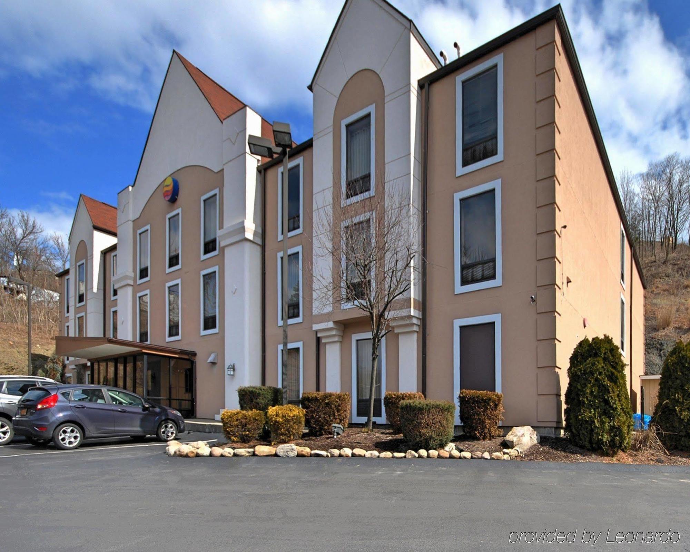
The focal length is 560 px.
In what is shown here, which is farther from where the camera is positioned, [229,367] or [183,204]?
[183,204]

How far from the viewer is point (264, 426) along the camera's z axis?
12477 millimetres

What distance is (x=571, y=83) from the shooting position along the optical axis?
1464 centimetres

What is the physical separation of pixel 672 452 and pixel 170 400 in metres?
17.3

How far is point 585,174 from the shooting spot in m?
16.5

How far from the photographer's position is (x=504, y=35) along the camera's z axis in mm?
13719

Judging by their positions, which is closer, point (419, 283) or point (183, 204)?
point (419, 283)

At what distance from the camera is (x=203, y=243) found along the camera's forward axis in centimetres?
2233

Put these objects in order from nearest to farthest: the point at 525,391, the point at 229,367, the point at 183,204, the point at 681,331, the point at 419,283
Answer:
1. the point at 525,391
2. the point at 419,283
3. the point at 229,367
4. the point at 183,204
5. the point at 681,331

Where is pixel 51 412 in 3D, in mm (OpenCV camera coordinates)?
(-6515, 3037, 12547)

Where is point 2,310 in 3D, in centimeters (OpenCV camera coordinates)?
(-3183, 321, 5247)

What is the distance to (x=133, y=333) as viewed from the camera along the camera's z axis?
2616cm

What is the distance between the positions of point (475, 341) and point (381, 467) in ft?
17.2

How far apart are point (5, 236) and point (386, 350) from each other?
4524 centimetres

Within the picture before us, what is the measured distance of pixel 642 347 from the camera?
29.1 metres

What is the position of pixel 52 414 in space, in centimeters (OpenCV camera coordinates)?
(-649, 308, 1254)

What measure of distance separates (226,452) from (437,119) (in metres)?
9.84

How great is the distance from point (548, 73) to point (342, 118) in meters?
6.28

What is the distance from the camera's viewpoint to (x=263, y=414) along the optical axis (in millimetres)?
12211

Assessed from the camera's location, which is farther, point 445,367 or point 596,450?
point 445,367

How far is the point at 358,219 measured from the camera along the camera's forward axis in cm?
1377

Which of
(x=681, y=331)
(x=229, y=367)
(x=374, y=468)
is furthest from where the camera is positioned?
(x=681, y=331)

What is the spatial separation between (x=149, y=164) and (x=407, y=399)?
62.1 feet
